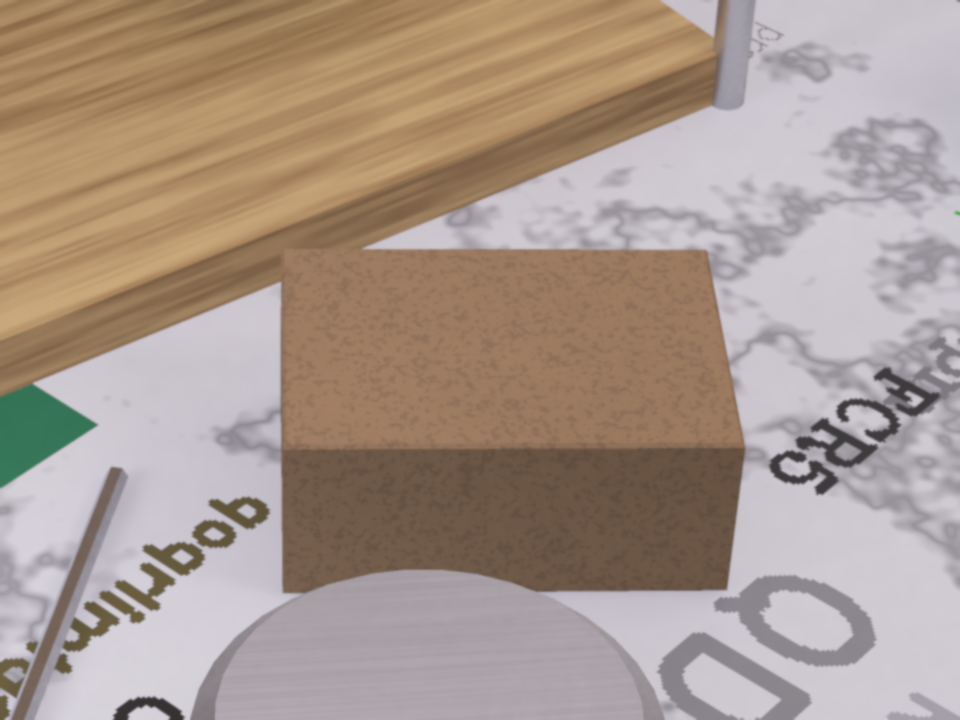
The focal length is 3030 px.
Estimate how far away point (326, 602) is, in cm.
48.3
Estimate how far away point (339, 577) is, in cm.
64.2
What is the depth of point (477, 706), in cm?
46.7
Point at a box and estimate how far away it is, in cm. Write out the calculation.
Position in the image: (507, 418)
Edge pixels: (281, 421), (739, 418)
Span in pixels = √((739 − 281)² + (421 − 418)²) = 458 px
Physical span ≈ 9.5 cm
Depth = focal length × physical span / span in pixels = 3030 × 9.5 / 458 = 62.8 cm
